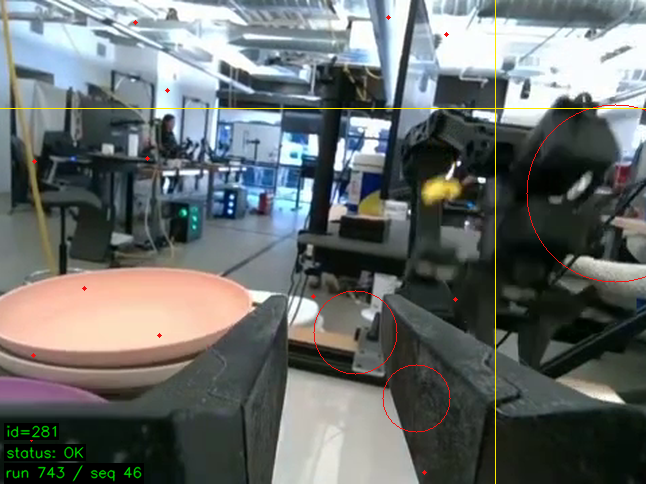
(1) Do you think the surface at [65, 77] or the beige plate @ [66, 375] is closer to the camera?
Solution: the beige plate @ [66, 375]
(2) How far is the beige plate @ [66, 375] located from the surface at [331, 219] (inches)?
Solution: 34.7 in
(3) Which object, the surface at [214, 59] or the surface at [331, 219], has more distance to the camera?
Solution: the surface at [214, 59]
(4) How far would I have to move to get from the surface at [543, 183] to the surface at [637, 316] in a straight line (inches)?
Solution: 14.1 in
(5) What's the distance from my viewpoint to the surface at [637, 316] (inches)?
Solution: 23.7 in
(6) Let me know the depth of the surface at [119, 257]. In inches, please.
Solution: 136.1 in
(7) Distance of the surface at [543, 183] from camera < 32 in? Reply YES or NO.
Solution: YES
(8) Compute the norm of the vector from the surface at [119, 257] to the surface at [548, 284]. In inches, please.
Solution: 141.6 in
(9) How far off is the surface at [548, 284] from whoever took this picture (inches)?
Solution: 15.0 in
